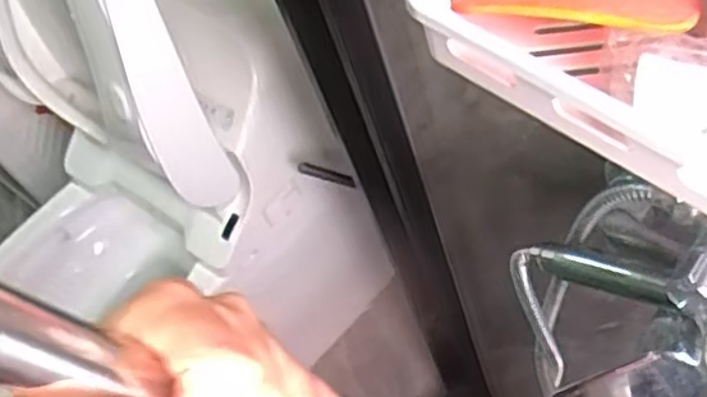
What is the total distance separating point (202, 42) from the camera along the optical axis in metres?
1.142

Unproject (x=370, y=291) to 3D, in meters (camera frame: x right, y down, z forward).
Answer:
(0.037, 0.178, 1.477)

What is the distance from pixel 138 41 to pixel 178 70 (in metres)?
0.085

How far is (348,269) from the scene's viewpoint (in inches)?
54.34

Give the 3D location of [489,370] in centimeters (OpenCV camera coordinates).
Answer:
(20.7, 26.4, 114.8)

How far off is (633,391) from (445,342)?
707 mm

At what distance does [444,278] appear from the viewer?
3.455 feet

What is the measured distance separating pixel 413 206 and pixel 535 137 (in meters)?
0.428

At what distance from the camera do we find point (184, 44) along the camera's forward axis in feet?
3.739

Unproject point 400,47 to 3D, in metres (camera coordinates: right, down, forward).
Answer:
(0.042, -0.124, 0.645)

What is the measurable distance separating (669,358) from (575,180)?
22.2 cm

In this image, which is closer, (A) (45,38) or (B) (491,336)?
(B) (491,336)

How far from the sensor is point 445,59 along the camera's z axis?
352mm

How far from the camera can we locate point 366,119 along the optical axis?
95.8cm

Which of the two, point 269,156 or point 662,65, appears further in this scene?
point 269,156

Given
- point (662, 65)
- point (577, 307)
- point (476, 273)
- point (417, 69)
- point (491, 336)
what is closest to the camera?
point (662, 65)

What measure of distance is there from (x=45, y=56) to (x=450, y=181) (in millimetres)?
693

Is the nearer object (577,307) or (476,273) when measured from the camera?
(577,307)

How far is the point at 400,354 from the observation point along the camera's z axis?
1570mm

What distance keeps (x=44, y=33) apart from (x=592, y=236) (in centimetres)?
90.8

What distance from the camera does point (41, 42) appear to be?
46.54 inches

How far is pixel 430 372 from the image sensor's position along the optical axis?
154.3 centimetres

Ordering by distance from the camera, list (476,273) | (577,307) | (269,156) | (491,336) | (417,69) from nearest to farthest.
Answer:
1. (417,69)
2. (577,307)
3. (476,273)
4. (491,336)
5. (269,156)
